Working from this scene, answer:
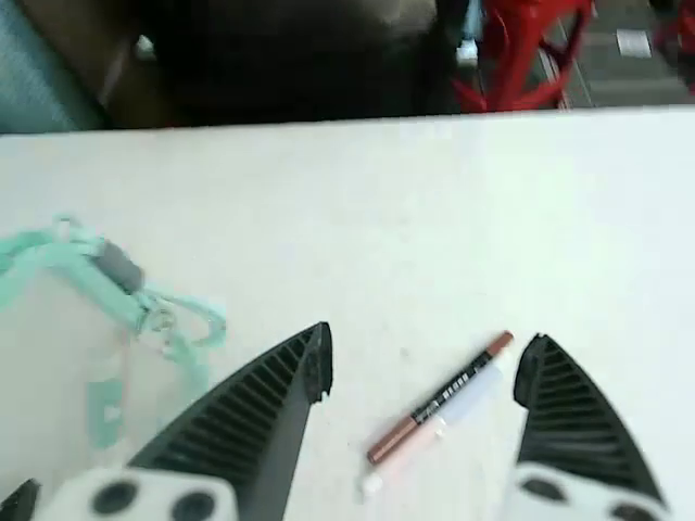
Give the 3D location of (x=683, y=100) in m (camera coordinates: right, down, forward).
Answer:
(1.030, -0.462, 1.483)

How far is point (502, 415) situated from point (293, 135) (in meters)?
0.33

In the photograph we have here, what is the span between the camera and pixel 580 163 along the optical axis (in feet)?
1.58

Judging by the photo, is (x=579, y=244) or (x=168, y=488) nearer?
(x=168, y=488)

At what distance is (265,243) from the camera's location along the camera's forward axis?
1.506 ft

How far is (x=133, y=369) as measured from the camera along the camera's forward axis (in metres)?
0.41

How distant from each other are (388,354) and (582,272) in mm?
184

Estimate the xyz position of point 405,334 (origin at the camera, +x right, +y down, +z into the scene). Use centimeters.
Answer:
(5.5, 6.9, 42.0)

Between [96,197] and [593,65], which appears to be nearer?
[96,197]

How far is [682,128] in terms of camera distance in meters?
0.50

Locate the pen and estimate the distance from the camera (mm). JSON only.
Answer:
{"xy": [455, 386], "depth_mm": 379}

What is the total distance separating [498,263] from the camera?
0.44 meters

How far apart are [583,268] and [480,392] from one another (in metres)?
0.15

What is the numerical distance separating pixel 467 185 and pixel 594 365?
0.639 ft

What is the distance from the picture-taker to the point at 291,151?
507 millimetres

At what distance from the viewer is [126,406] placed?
398mm

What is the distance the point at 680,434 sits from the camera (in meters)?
0.36

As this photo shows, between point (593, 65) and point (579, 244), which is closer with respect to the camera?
point (579, 244)
